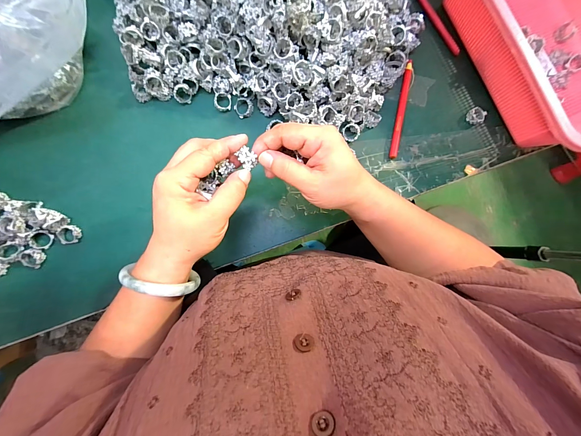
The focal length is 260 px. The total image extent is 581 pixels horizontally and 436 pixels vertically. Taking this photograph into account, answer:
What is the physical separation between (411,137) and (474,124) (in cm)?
9.2

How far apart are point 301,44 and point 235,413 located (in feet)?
1.176

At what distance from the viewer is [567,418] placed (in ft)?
0.422

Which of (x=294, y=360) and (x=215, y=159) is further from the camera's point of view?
(x=215, y=159)

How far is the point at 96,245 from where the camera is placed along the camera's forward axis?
0.315m

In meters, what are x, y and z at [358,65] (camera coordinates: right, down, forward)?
(0.085, -0.189, 0.327)

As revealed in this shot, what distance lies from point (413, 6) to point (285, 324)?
1.502 feet

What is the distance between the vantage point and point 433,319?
6.93 inches

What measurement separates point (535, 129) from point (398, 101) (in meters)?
0.164

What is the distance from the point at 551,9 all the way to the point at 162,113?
1.935 feet

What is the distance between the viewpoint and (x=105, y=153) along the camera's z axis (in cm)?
33.0

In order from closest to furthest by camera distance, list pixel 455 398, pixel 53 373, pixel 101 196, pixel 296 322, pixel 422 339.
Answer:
pixel 455 398 → pixel 422 339 → pixel 296 322 → pixel 53 373 → pixel 101 196

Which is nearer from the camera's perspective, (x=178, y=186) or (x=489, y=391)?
(x=489, y=391)

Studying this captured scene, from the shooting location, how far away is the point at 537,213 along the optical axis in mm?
1173

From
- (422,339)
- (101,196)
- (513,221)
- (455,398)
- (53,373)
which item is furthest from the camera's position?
(513,221)

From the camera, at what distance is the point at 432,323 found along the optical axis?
0.567 ft

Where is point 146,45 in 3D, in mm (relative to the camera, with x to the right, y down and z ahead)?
(-180, -216, 329)

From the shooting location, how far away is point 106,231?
32.1 centimetres

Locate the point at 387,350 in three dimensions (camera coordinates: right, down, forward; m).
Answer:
(0.059, 0.080, 0.159)

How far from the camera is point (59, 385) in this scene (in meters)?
0.211

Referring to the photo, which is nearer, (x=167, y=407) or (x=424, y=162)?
(x=167, y=407)

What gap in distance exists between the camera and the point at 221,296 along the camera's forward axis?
21.7 cm

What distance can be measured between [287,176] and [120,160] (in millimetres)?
237
